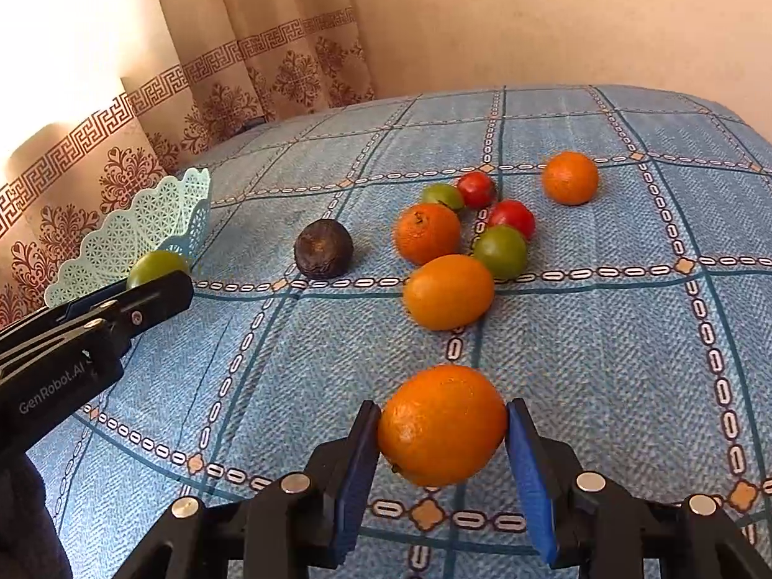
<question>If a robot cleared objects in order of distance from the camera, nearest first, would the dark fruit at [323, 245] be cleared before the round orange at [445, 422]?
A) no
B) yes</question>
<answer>A) no</answer>
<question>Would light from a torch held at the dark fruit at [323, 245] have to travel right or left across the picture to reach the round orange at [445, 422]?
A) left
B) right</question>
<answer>B) right</answer>
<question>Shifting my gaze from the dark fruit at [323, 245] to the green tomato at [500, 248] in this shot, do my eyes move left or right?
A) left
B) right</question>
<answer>B) right</answer>
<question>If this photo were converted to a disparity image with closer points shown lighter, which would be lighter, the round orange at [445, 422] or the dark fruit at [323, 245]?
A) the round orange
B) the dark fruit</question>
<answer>A) the round orange</answer>
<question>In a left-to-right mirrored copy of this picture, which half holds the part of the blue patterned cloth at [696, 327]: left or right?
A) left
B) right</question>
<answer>A) left</answer>
